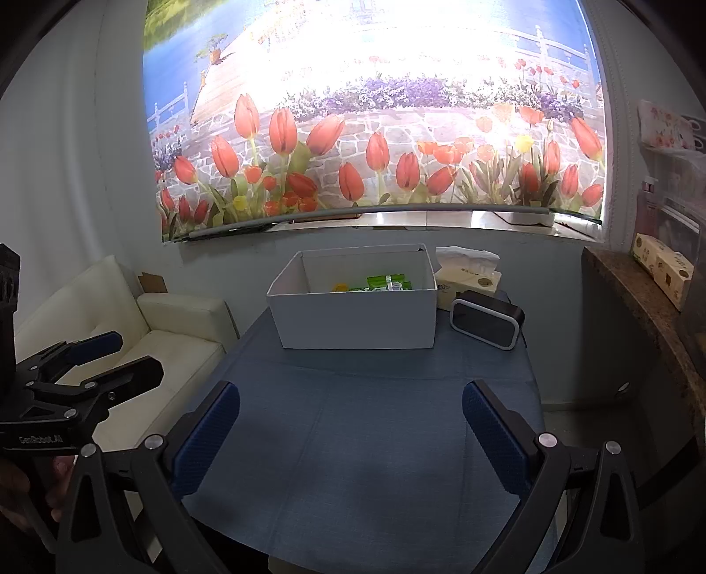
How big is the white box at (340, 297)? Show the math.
Actual size ~ 27.7 cm
Edge pixels: (267, 299), (436, 295)
Apparent size = sqrt((436 - 267)**2 + (299 - 295)**2) = 169 px
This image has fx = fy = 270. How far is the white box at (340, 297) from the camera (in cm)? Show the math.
Depth = focal length * actual size / apparent size = 270 * 27.7 / 169 = 44.3 cm
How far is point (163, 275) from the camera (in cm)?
107.1
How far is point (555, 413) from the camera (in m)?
0.814
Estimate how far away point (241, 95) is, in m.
0.523
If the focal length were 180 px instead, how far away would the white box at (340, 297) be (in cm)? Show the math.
Depth = focal length * actual size / apparent size = 180 * 27.7 / 169 = 29.5 cm
